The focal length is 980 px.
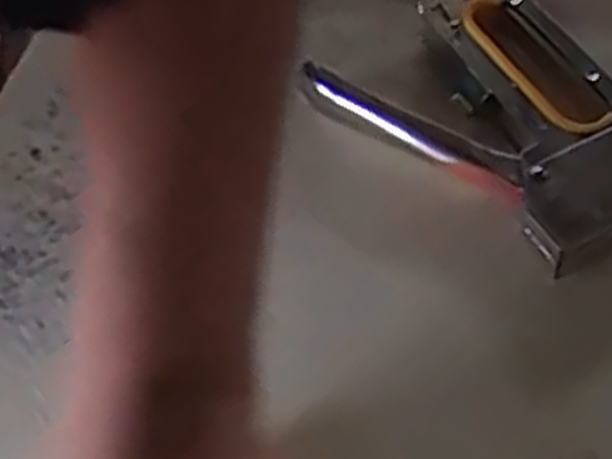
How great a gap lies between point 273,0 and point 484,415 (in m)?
0.180

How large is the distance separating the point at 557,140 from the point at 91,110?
19.7cm

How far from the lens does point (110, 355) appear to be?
323mm

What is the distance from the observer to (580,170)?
1.297 ft

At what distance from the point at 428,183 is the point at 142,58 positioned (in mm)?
154

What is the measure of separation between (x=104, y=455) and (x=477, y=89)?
22.4cm

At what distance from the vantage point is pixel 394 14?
0.487 metres

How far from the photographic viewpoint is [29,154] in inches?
18.03

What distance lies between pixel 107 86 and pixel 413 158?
156 mm

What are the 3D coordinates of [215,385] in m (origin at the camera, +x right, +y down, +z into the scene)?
(-0.028, 0.049, 0.317)

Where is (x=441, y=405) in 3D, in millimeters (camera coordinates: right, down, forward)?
(55, 71, 389)

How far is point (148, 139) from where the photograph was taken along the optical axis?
31.9 centimetres

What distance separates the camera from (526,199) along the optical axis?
39.5 centimetres

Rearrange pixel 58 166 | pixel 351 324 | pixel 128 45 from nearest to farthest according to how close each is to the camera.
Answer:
pixel 128 45
pixel 351 324
pixel 58 166

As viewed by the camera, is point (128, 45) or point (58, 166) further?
point (58, 166)

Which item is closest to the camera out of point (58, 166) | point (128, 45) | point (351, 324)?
point (128, 45)

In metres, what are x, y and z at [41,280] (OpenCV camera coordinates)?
(-0.106, 0.021, 0.416)

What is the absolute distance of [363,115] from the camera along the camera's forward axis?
0.435 m

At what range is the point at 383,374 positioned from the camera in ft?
1.301

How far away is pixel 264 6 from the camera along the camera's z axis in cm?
32.7

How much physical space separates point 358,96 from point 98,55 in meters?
0.148

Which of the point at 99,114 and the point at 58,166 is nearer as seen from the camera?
the point at 99,114

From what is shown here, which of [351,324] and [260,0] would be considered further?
[351,324]
